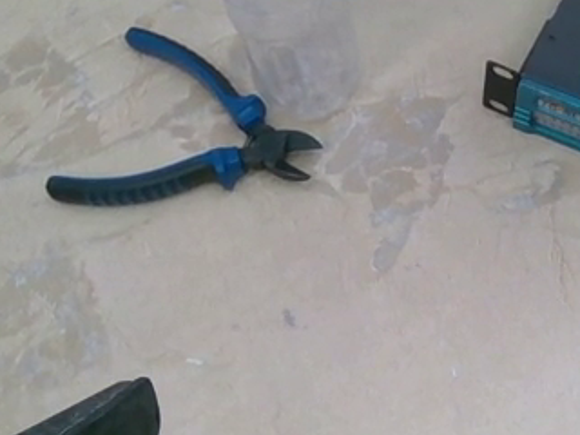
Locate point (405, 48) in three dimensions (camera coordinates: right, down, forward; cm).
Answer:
(7.2, -10.4, 48.3)

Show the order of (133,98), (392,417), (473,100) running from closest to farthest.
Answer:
1. (392,417)
2. (473,100)
3. (133,98)

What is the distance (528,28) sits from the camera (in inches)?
18.69

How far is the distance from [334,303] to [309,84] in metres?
0.120

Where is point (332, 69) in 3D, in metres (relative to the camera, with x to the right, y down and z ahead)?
(0.025, -0.080, 0.436)

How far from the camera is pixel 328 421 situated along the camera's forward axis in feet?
1.278

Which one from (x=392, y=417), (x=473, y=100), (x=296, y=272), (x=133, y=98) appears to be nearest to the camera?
(x=392, y=417)

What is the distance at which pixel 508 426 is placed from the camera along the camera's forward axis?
37.1cm

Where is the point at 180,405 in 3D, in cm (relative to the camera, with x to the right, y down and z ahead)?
(-5.5, 9.6, 40.7)

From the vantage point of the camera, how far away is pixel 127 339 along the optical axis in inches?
16.89

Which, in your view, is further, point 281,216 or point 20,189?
point 20,189

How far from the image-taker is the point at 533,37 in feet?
1.546

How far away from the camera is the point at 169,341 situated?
1.391 feet

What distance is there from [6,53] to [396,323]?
1.005ft

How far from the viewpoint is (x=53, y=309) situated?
0.445m

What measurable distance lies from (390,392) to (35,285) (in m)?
0.205

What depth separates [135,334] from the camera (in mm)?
429

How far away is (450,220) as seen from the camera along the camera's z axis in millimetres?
426

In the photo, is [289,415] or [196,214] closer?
[289,415]

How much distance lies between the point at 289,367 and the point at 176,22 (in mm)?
241

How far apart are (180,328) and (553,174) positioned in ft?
0.728

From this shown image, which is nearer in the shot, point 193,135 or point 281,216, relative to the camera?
point 281,216

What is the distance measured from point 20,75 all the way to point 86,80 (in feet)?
0.140
